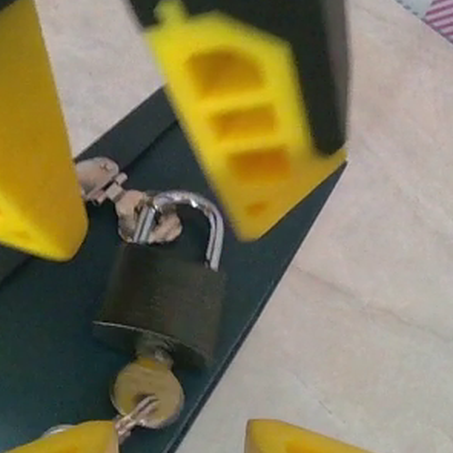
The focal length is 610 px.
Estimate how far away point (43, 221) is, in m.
0.141
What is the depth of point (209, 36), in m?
0.081
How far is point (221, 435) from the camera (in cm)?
28.0
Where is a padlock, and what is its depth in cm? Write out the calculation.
Location: (165, 298)
Opposite edges: (116, 261), (223, 288)
Apparent span = √((223 − 116)² + (288 − 261)²) = 110 px
True span ≈ 2.9 cm
Distance from the camera = focal length × true span / apparent span = 610 × 2.9 / 110 = 16.1 cm
